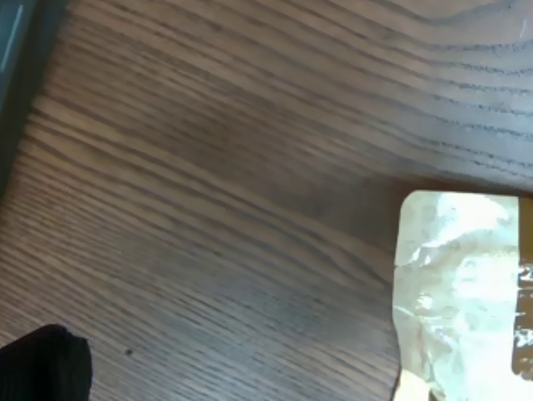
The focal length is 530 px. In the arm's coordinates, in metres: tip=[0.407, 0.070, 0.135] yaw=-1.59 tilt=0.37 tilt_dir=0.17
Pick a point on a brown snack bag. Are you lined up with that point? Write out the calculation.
Brown snack bag: pixel (532, 275)
Spot straight below the gripper: (353, 216)
Error right in the picture ≈ 0.066 m
Error up in the picture ≈ -0.012 m
Picture right, in the arm's axes = (cos(yaw), sin(yaw)) = (cos(-1.59), sin(-1.59)) = (-0.019, -1.000)
Picture up, in the arm's axes = (-sin(yaw), cos(yaw)) = (1.000, -0.019)
Move = error right × picture right + error up × picture up = 0.066 × (-0.019, -1.000) + (-0.012) × (1.000, -0.019) = (-0.013, -0.066) m
Goal = tip + move = (0.407, 0.070) + (-0.013, -0.066) = (0.394, 0.004) m
Length of the move = √((-0.013)² + (-0.066)²) = 0.067 m
Lined up (within 0.02 m)? 0.067 ≥ 0.02, so no
